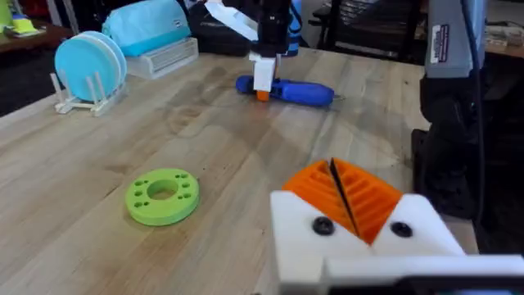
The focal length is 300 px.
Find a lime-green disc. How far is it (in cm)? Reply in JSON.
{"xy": [162, 197], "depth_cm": 39.3}
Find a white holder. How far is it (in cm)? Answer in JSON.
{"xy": [99, 106], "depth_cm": 56.1}
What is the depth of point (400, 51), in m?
1.649
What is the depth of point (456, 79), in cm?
36.5
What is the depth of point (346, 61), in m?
0.851
